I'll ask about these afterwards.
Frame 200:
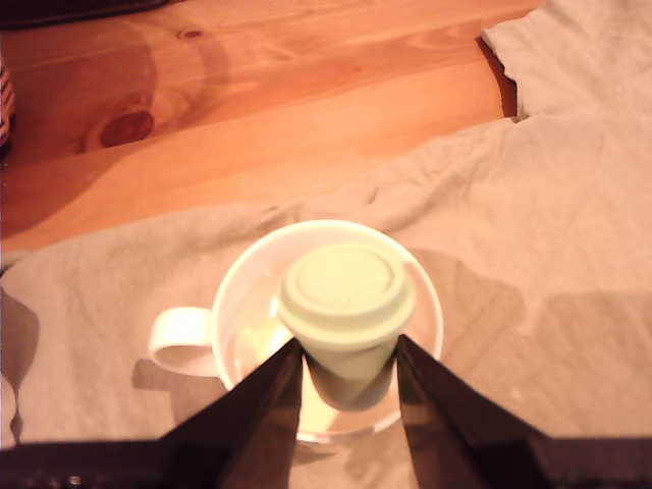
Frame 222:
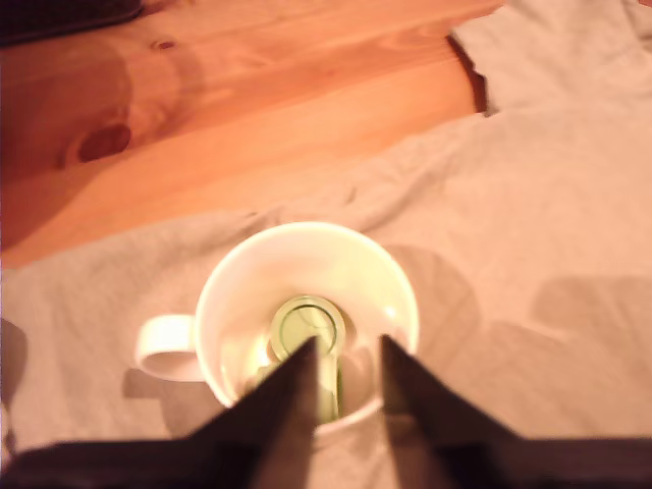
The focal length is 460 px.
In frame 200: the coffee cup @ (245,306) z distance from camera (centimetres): 17
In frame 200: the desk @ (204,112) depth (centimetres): 32
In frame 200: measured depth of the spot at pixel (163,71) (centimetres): 34
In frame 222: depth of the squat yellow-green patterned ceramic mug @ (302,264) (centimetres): 20
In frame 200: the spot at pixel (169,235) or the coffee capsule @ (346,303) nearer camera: coffee capsule @ (346,303)
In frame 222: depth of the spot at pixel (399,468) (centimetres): 10
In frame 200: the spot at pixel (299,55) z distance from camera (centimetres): 35
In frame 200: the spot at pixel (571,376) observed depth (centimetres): 23
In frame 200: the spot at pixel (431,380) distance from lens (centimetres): 10
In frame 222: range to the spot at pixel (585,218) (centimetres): 29
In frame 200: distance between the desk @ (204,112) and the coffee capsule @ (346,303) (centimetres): 25
